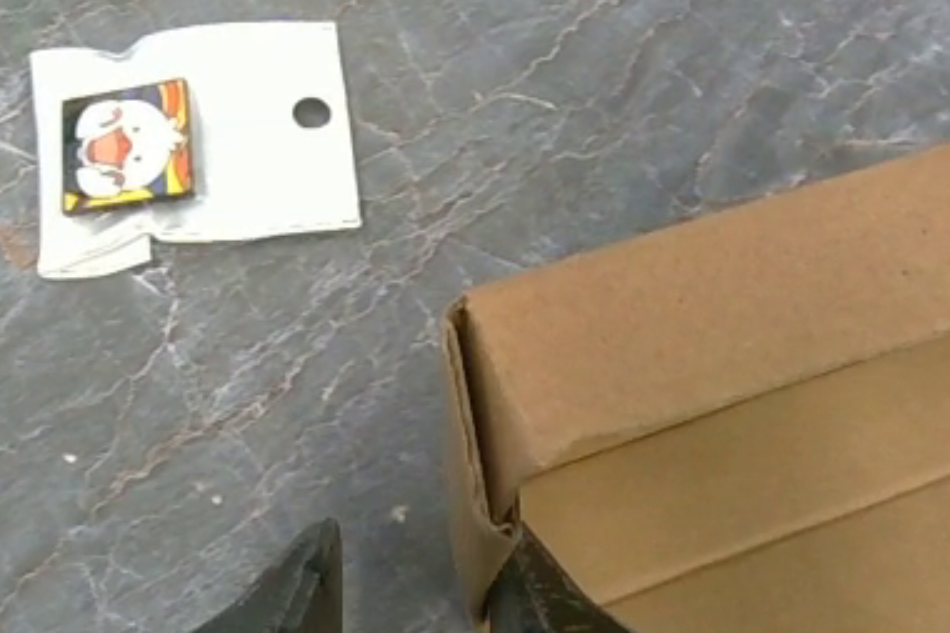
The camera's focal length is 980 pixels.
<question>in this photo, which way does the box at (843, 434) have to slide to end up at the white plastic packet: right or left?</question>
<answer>left</answer>
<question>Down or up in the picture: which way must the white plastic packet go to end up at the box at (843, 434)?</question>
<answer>down</answer>
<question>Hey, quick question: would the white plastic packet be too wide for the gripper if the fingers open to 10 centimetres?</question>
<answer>no</answer>
